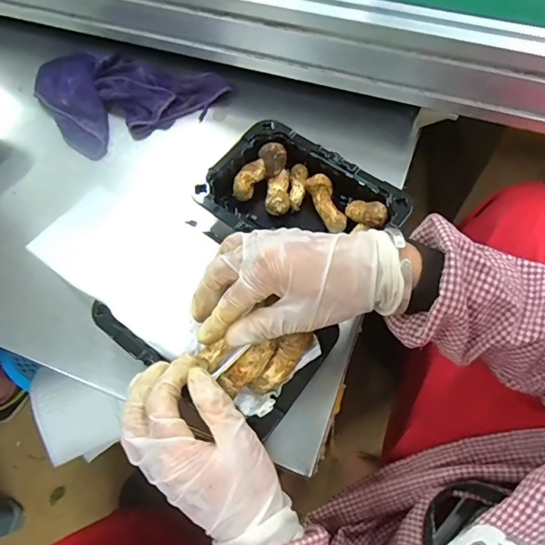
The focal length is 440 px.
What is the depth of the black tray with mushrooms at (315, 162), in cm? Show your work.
Edge pixels: (240, 137), (402, 225)
Actual size ≈ 18.1 cm
Size in the image = √((402 − 240)² + (225 − 137)²) = 184 px
Depth = focal length × actual size / size in the image = 440 × 18.1 / 184 = 43.3 cm
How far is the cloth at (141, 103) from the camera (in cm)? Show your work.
Edge pixels: (65, 140), (226, 79)
Actual size ≈ 20.9 cm
Size in the image = √((226 − 65)² + (140 − 79)²) = 172 px
Depth = focal length × actual size / size in the image = 440 × 20.9 / 172 = 53.5 cm
